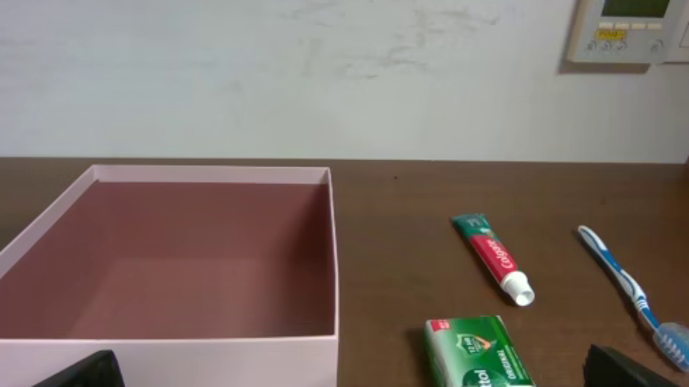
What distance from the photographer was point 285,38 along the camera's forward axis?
0.56 m

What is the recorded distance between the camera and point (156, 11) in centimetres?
53.3

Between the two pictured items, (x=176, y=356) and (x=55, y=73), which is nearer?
(x=176, y=356)

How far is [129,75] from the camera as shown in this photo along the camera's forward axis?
56.4 centimetres

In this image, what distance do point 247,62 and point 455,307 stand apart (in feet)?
1.27

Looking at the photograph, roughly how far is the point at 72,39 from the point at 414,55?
0.41 meters

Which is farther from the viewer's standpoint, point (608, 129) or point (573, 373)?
point (608, 129)

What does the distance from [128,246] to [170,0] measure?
0.30 meters

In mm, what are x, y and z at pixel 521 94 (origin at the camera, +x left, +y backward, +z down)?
(-236, -614, -132)

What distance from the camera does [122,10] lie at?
52.9 centimetres

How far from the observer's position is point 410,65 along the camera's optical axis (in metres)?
0.58

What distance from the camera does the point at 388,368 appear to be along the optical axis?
1.014ft

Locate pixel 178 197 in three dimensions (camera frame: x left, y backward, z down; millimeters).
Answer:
(138, -379, 3)

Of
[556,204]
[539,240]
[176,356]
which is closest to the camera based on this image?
[176,356]

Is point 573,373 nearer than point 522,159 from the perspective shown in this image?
Yes

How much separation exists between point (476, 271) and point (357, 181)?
20.9 cm

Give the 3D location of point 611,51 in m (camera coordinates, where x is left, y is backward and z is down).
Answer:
(-0.345, -0.594, -0.184)

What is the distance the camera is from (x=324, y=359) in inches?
8.55

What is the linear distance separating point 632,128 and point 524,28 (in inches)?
9.05

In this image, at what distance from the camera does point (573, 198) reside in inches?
21.99

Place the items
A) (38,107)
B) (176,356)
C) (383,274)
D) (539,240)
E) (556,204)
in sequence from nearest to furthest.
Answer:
1. (176,356)
2. (383,274)
3. (539,240)
4. (556,204)
5. (38,107)

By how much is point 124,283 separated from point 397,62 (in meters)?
0.41

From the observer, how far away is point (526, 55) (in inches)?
23.24
